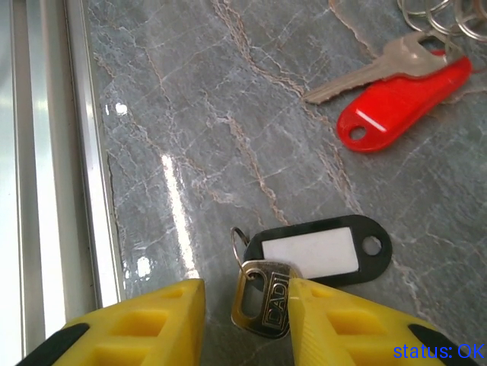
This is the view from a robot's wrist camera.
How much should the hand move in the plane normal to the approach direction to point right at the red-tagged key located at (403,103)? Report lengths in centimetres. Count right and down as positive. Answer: (+5.3, -5.2)
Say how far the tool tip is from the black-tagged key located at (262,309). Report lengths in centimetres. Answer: 0.9
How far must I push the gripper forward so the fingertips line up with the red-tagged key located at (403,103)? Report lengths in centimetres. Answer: 3.4
